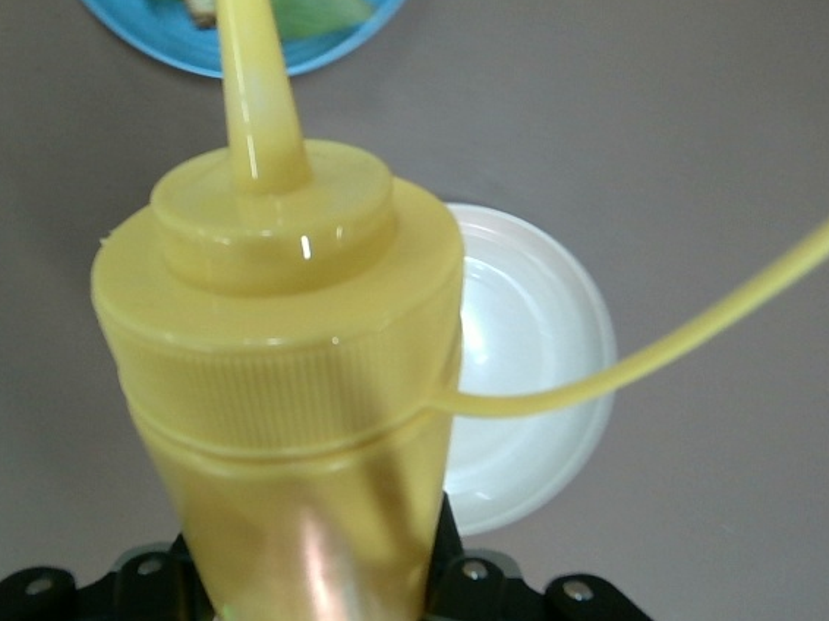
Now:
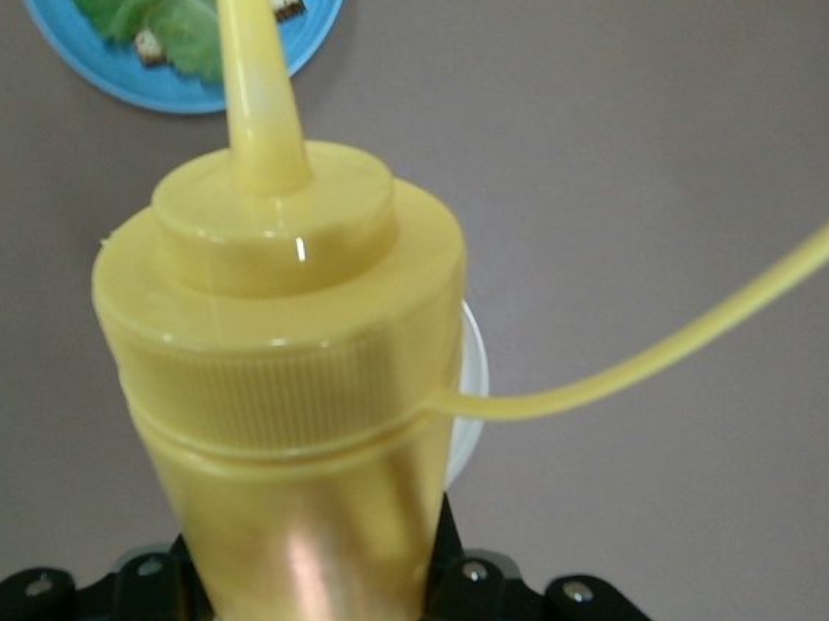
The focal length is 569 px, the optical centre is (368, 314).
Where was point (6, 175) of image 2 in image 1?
[48, 165]
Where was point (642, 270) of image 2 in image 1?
[757, 219]
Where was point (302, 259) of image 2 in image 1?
moved
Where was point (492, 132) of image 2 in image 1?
[591, 75]
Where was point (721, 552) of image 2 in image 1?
out of view
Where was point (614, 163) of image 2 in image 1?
[727, 100]
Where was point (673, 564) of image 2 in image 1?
[791, 529]
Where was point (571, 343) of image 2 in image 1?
[682, 305]
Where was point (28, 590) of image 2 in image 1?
on the gripper
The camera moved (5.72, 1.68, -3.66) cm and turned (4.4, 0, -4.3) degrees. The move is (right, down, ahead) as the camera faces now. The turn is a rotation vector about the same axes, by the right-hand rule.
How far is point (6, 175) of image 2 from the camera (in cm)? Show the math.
Match in image 1: (48, 165)
Lens distortion: small
Without the rotation = (48, 165) rotated by (-4.4, 0, 4.3) degrees = (64, 188)
Shift in x = 64 - 6 = 58 px
Pixels from centre = 64 - 368 = -304 px
Depth = (focal length · move right - pixels from centre · move ahead) / shift = (569 · 5.72 - (-304) · (-3.66)) / 58 = (3254.68 - 1112.64) / 58 = 2142.04 / 58 = 36.9 cm
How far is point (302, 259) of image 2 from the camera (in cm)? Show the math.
Match in image 1: it moved, so can't triangulate
Estimated depth ≈ 7.4 cm
